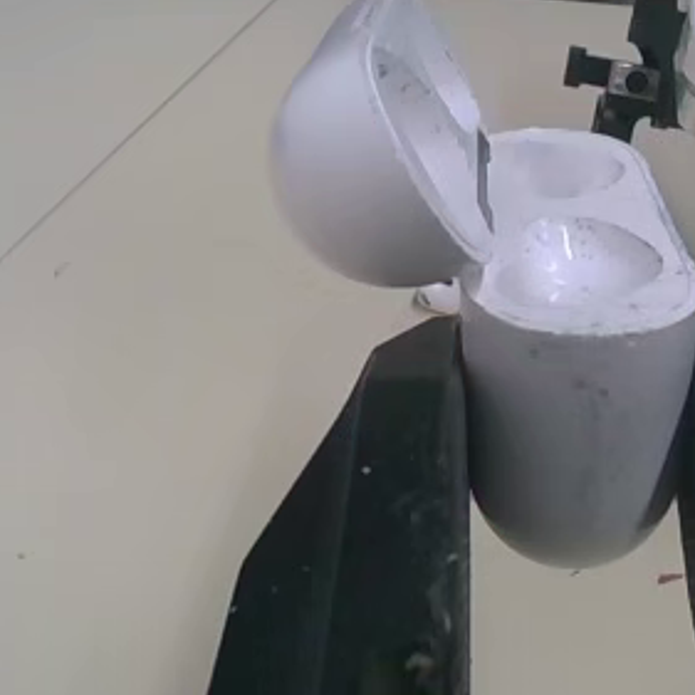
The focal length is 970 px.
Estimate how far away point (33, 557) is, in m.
0.215
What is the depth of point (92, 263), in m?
0.321
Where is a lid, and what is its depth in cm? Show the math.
Position in the image: (377, 144)
Opposite edges: (324, 40), (436, 280)
Size in the image = √((436 - 324)² + (280 - 40)²) = 265 px
True size ≈ 2.3 cm
Distance = focal length × true size / size in the image = 970 × 2.3 / 265 = 8.4 cm
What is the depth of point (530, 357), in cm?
7.5
